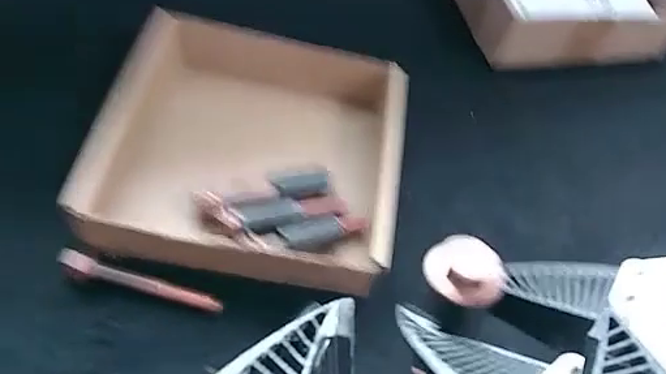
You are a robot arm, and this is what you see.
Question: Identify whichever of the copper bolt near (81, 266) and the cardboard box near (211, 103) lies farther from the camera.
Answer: cardboard box

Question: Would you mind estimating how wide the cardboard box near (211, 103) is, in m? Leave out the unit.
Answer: 0.188

